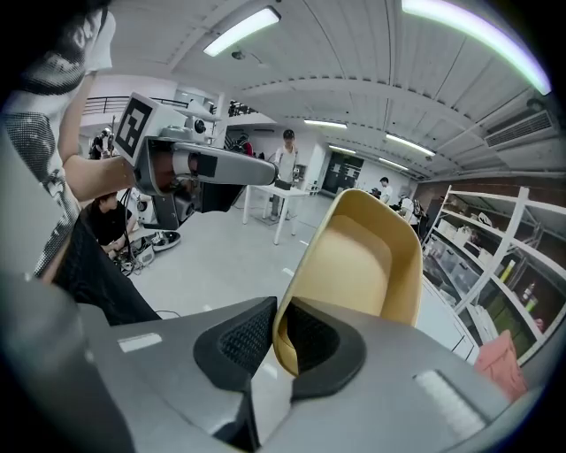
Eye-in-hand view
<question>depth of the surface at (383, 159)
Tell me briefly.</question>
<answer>The range from the camera to the surface at (383, 159) is 4.36 m.</answer>
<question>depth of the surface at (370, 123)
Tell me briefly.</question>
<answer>The range from the camera to the surface at (370, 123) is 2.72 m.</answer>
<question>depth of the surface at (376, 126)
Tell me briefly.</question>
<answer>The range from the camera to the surface at (376, 126) is 2.77 m.</answer>
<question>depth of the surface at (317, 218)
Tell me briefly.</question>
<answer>The range from the camera to the surface at (317, 218) is 3.54 m.</answer>
